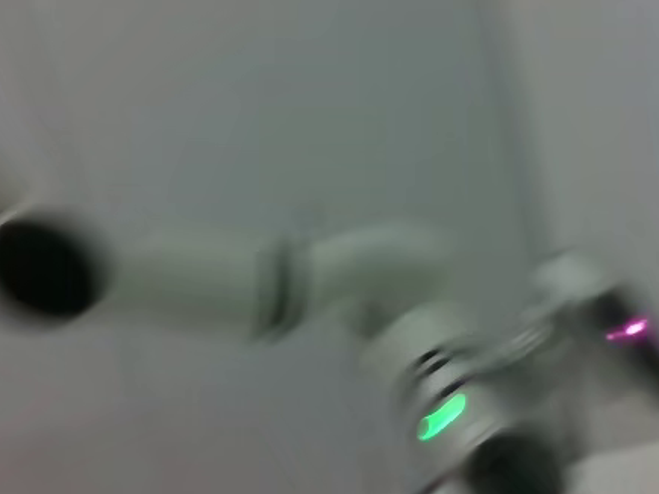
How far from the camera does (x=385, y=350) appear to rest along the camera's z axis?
0.525m

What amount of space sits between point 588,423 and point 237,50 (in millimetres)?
782

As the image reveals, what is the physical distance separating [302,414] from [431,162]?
1.562 ft

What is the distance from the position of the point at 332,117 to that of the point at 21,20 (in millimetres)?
474

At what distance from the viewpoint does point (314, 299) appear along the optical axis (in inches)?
20.54

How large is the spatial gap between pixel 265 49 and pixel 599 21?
553mm

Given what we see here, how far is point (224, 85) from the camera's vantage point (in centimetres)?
140.8

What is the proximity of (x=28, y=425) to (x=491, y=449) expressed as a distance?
4.262ft

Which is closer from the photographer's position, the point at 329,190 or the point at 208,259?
the point at 208,259

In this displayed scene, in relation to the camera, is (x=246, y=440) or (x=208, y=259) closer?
(x=208, y=259)

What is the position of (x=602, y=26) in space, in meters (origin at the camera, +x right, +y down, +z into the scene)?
(0.295, -0.238, 0.996)

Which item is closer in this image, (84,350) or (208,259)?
(208,259)

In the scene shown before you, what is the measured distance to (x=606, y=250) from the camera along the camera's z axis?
3.815 ft

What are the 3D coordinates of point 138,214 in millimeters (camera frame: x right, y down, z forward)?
(-300, -51, 1463)

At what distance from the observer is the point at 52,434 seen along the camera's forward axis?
5.173 feet

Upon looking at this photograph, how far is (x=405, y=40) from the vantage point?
1385mm

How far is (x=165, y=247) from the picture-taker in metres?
0.488

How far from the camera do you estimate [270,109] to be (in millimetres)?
1414

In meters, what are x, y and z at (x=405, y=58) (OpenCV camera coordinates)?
(0.114, -0.284, 1.391)

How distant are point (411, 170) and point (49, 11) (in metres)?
0.583

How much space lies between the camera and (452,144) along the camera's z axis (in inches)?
55.72
